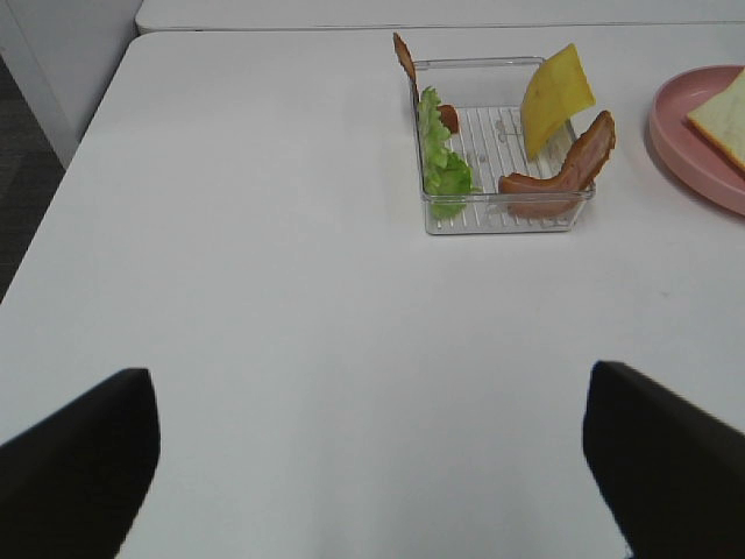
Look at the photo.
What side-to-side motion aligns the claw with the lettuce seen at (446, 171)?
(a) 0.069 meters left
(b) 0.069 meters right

(b)

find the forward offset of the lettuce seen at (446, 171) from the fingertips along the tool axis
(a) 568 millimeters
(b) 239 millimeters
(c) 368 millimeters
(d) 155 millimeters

(c)

